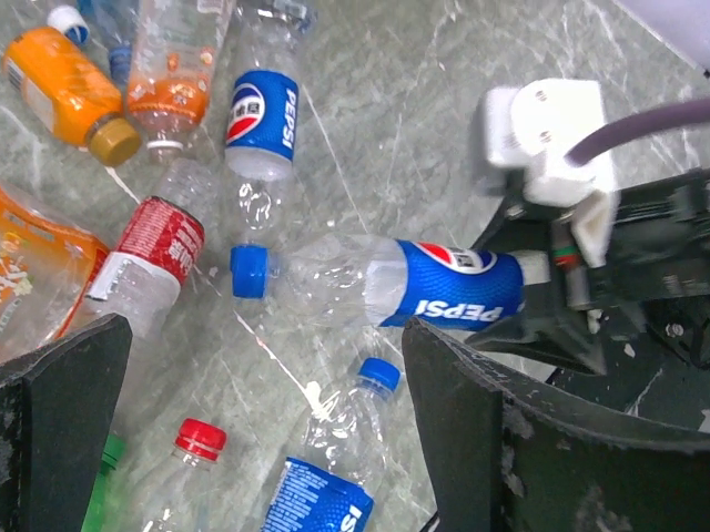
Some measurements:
From the camera's perspective, should a hand pushing the blue cap located at (377, 370) sideways toward the gripper start on its left or right side? Answer: right
Moving your eyes downward from the top of the picture, which do you hit first: the blue cap located at (377, 370) or the blue-labelled bottle located at (348, 279)? Answer: the blue-labelled bottle
